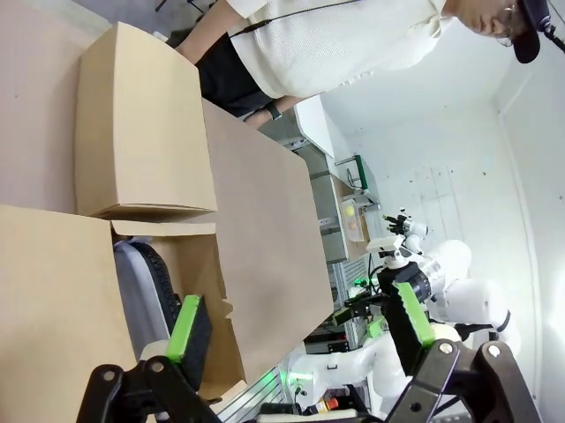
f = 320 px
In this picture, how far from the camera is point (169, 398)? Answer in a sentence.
I'd say 7.8 centimetres.
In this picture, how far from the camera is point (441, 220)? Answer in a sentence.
I'd say 317.4 centimetres.
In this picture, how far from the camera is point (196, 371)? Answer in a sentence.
I'd say 10.8 centimetres.
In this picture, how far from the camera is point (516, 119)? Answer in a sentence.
I'd say 264.1 centimetres.
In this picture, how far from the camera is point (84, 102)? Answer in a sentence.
I'd say 32.4 centimetres.
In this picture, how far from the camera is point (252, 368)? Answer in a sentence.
I'd say 58.6 centimetres.
